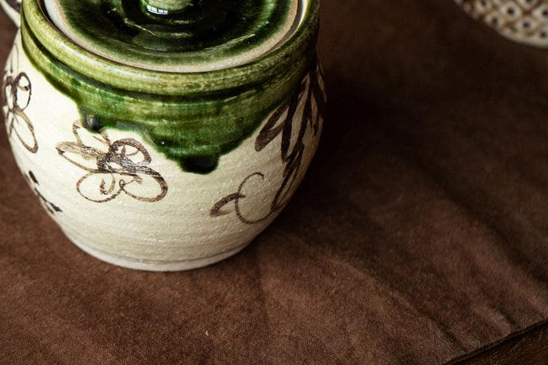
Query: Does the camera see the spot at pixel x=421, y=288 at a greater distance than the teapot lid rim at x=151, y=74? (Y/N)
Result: Y
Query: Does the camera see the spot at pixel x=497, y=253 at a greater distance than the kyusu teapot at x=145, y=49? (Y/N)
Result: Y
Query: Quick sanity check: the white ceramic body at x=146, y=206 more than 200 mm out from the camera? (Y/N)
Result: Y
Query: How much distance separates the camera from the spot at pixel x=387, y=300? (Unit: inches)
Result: It's roughly 20.7 in from the lens.
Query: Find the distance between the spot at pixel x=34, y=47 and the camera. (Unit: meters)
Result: Somewhere near 0.479 m.
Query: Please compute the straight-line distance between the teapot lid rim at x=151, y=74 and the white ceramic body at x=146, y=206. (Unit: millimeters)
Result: It comes to 46 mm.
